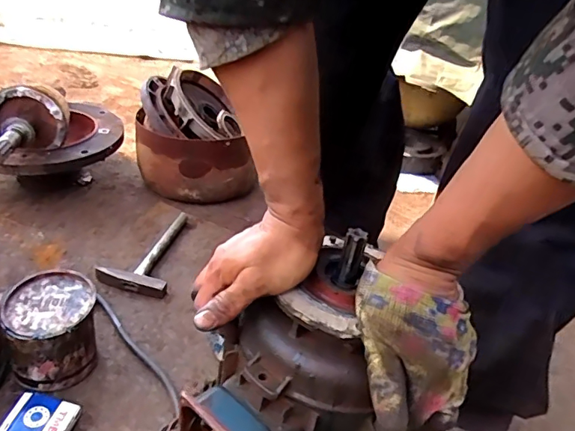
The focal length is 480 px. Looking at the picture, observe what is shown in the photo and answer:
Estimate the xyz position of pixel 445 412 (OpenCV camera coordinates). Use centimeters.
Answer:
(11.9, 15.0, 38.1)

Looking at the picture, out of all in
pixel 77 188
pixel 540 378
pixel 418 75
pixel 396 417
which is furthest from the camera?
pixel 418 75

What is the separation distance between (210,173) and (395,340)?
0.766m

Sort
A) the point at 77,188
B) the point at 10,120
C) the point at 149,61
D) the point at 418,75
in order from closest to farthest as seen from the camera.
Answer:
the point at 10,120, the point at 77,188, the point at 418,75, the point at 149,61

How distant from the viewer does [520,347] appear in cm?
52.2

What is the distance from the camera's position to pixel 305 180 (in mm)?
412

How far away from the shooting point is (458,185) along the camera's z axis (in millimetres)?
372

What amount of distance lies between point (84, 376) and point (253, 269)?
416 millimetres

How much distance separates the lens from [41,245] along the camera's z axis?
912mm

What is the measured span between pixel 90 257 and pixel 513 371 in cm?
71.6

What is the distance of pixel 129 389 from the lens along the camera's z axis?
667 millimetres

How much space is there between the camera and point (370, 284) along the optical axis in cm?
39.2

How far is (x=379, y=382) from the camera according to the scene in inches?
14.18

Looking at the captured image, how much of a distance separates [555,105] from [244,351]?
0.305 metres

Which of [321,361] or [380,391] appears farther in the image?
[321,361]

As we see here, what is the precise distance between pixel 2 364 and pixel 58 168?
1.589 feet

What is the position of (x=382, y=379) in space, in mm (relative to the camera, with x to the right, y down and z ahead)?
(68, 119, 359)

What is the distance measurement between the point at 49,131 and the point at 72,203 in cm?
16.8

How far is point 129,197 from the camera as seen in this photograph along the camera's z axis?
3.634 feet

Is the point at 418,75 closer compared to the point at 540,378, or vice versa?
the point at 540,378

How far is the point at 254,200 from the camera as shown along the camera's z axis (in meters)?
1.139

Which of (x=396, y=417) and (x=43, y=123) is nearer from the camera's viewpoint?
(x=396, y=417)

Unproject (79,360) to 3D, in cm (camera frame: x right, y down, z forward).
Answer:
(-28.7, 20.0, 64.4)
